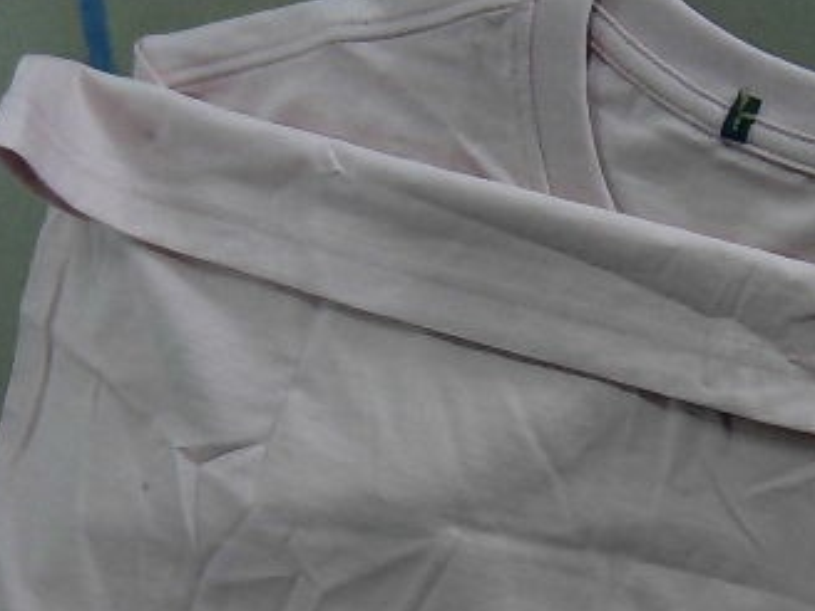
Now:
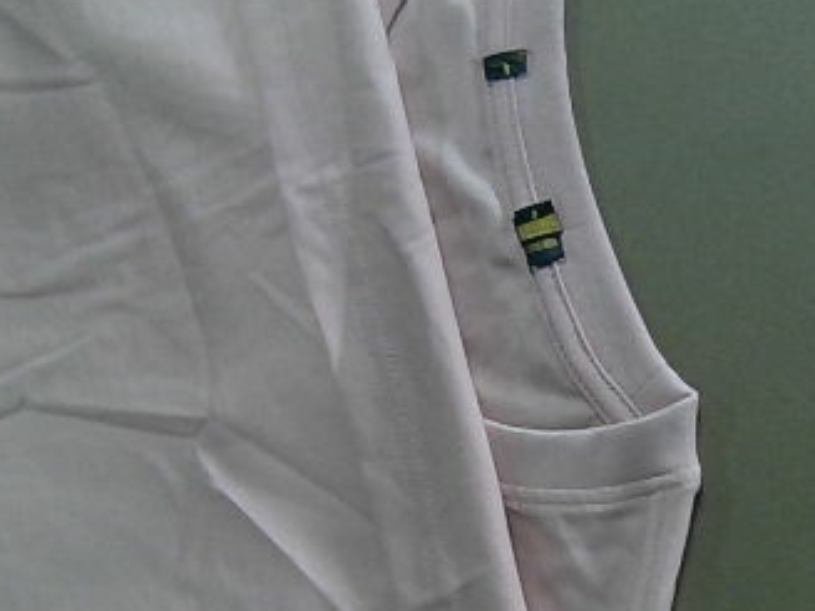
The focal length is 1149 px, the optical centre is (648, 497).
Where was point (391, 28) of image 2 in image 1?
out of view
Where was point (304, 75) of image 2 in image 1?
out of view
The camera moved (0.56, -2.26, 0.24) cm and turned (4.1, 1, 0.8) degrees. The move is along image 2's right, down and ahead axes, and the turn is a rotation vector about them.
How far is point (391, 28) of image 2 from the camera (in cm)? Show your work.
Match in image 1: out of view, so can't triangulate
Depth by eye: about 33.6 cm
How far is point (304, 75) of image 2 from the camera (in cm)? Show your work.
Match in image 1: out of view, so can't triangulate
Depth by eye: about 33.9 cm
